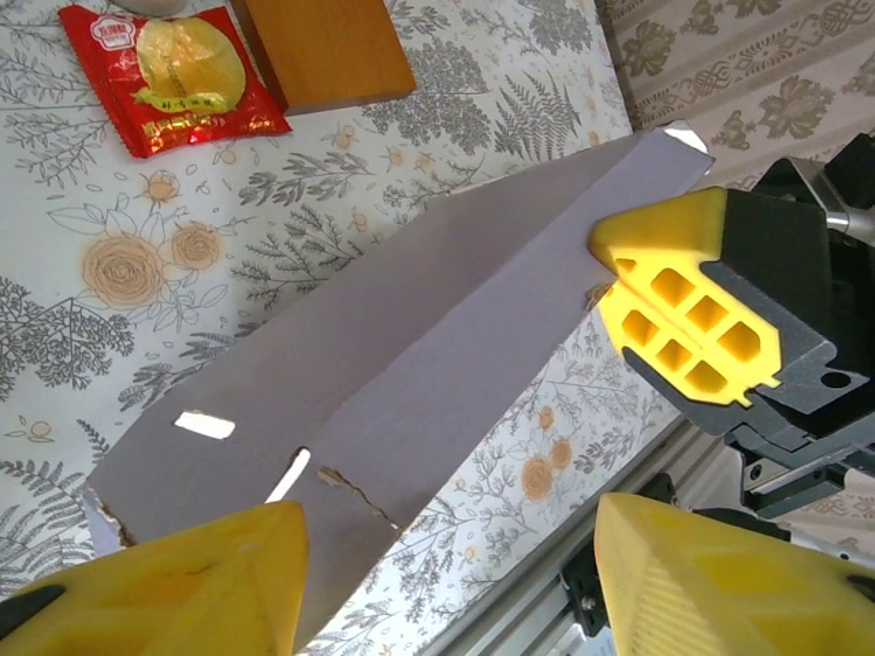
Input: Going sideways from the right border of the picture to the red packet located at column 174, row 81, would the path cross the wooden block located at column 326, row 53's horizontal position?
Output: Yes
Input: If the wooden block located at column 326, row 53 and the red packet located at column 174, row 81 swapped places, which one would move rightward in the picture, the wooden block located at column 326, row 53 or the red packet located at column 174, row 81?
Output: The red packet
